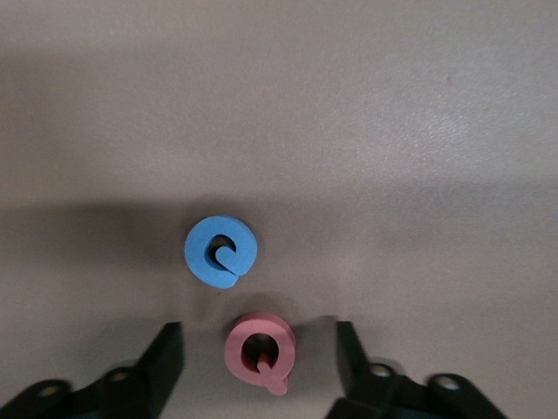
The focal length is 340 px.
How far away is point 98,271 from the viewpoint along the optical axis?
16.3 centimetres

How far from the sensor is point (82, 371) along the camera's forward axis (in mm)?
169

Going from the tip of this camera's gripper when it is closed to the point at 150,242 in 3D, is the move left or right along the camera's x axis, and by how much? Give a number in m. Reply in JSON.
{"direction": "left", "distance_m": 0.051}

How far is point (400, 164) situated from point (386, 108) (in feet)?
0.083

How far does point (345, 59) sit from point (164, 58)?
81 mm

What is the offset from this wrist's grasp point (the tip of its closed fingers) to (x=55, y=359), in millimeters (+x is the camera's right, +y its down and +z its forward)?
(-103, 15, 5)

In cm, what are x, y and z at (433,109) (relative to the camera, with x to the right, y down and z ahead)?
(6.7, -4.4, 14.7)

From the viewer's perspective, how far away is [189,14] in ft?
0.487

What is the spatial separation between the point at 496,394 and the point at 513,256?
0.220 ft

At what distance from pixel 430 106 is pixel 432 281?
0.259 feet

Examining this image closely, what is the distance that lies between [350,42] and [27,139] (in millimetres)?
156

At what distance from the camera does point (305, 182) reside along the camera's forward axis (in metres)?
0.153

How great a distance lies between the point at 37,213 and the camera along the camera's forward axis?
16.1cm

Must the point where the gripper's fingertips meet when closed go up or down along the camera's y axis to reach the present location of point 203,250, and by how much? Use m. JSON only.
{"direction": "up", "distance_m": 0.042}

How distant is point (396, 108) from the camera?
14.8 cm

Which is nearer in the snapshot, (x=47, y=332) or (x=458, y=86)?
(x=458, y=86)

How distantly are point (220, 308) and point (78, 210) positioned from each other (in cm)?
8.2

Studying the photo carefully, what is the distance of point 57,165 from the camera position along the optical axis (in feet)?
0.519

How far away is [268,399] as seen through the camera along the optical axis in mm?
165

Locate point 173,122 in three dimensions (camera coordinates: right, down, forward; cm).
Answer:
(-4.9, -4.0, 15.4)

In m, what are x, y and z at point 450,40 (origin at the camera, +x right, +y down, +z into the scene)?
(0.073, -0.073, 0.144)

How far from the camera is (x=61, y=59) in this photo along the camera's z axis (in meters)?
0.153

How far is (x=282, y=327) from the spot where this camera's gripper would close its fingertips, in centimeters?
1.8
